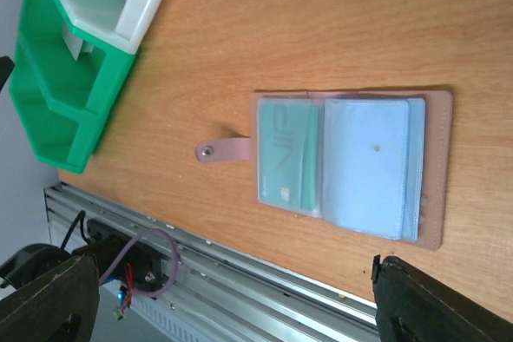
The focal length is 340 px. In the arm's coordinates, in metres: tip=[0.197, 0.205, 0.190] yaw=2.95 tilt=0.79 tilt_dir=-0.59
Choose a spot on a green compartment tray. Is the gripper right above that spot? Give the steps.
Green compartment tray: at (64, 96)
Where the gripper would land: (415, 173)
Error right in the picture ≈ -0.398 m
Error up in the picture ≈ 0.045 m
Picture right, in the arm's axes = (cos(yaw), sin(yaw)) = (cos(2.95), sin(2.95)) = (-0.982, 0.190)
Picture up, in the arm's axes = (-sin(yaw), cos(yaw)) = (-0.190, -0.982)
Move = error right * picture right + error up * picture up = -0.398 * (-0.982, 0.190) + 0.045 * (-0.190, -0.982) = (0.382, -0.120) m
New position = tip + move = (0.197, 0.205) + (0.382, -0.120) = (0.579, 0.085) m
Length of the move = sqrt(0.382^2 + (-0.120)^2) = 0.400 m
Lined up (within 0.02 m)? 0.400 >= 0.02, so no
